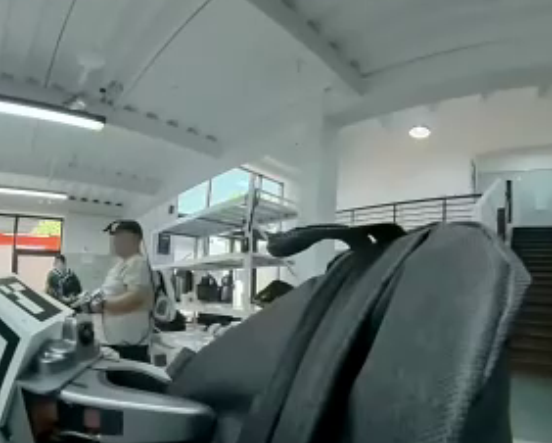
**the spot at pixel (394, 51) further than 3 m from cam**
nope

**How far apart, point to point, are the spot at pixel (312, 130) and the spot at pixel (531, 304)? Give it in meters.**
Looks like 3.9 m.

**Depth of the spot at pixel (218, 161) from the viewer? Give it in meters.**
Approximately 3.8 m.

**How much deeper does the spot at pixel (190, 87) sit in the image than the spot at pixel (108, 340)? Give it in meters.**
By about 0.7 m.

**How much distance separates the camera from the spot at pixel (531, 304)? Give it in meters.**
It's roughly 3.1 m from the lens.

**Please report the distance between the lens and the spot at pixel (312, 130). Give it in meters.**
About 2.6 m.

**Tell me how far into the scene the spot at pixel (216, 97) sits, measured from the camera. Give it in meters.**
Somewhere near 2.8 m.

